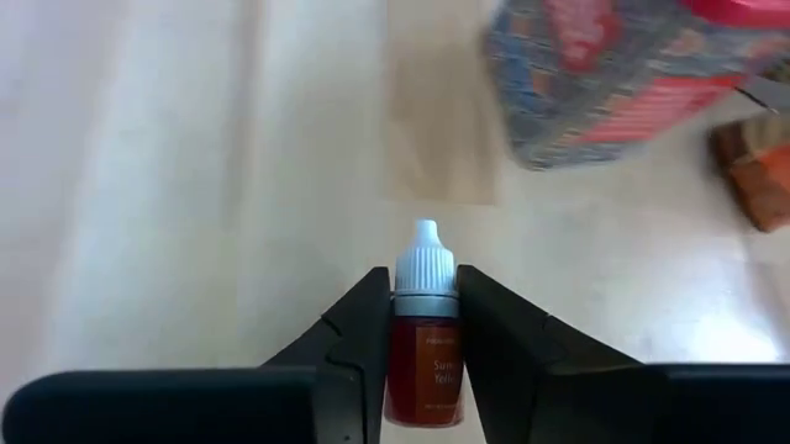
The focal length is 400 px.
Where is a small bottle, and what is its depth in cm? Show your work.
Location: (424, 405)
Opposite edges: (393, 323), (459, 323)
Span in pixels = 459 - 393 = 66 px
True span: about 1.5 cm
Depth = focal length * true span / span in pixels = 400 * 1.5 / 66 = 9.1 cm
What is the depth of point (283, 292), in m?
0.121
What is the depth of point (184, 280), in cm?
11.8
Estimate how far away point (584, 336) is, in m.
0.069
